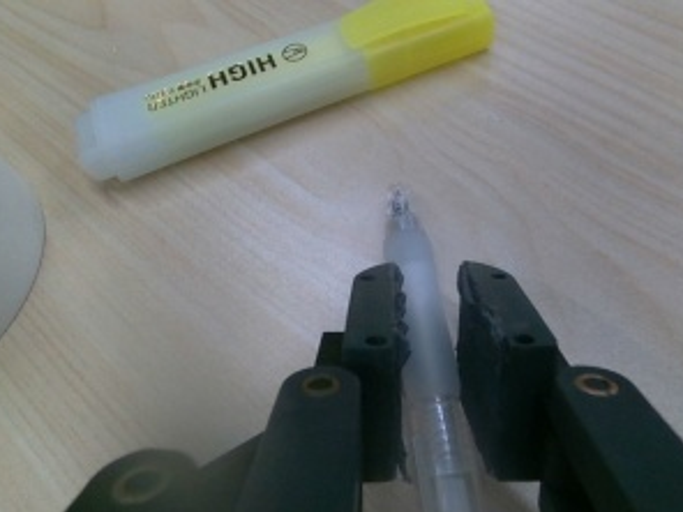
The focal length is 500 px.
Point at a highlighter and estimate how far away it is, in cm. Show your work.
Pixel: (164, 121)
Edge pixels: (270, 42), (296, 116)
Size in pixels = sqrt((296 - 270)**2 + (116 - 42)**2) = 78 px
Physical size ~ 2.2 cm
Distance from the camera = focal length * physical size / size in pixels = 500 * 2.2 / 78 = 14.1 cm
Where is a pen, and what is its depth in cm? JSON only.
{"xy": [437, 432], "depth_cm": 8.5}
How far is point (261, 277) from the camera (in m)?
0.127
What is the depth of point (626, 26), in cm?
15.3
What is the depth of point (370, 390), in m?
0.074
